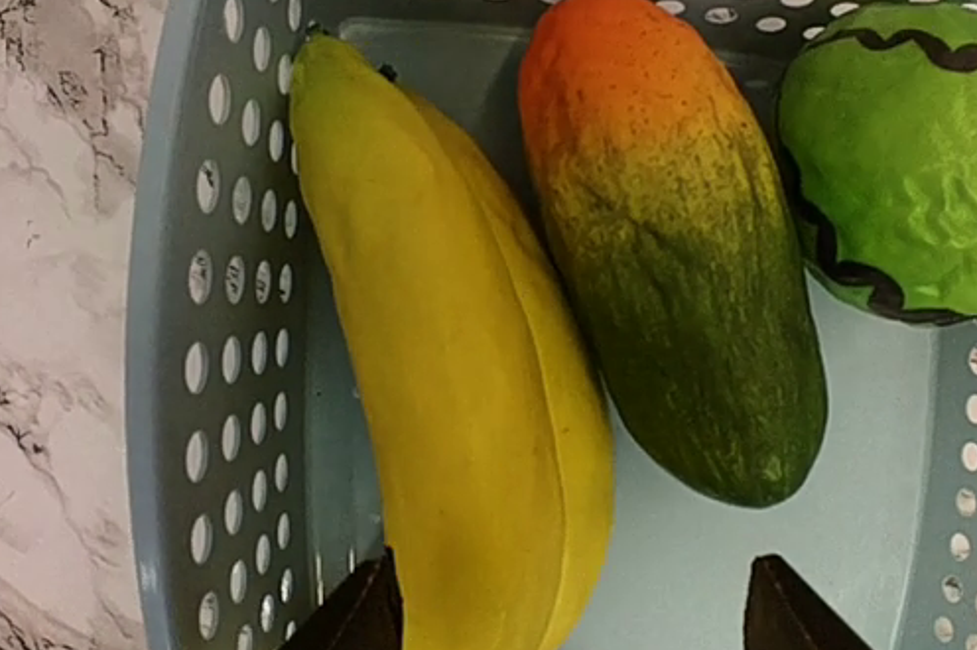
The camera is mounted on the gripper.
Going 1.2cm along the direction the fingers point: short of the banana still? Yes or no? yes
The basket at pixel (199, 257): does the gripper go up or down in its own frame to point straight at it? up
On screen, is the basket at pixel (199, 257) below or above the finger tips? above
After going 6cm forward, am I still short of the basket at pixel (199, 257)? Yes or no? no
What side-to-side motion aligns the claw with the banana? left: 2cm
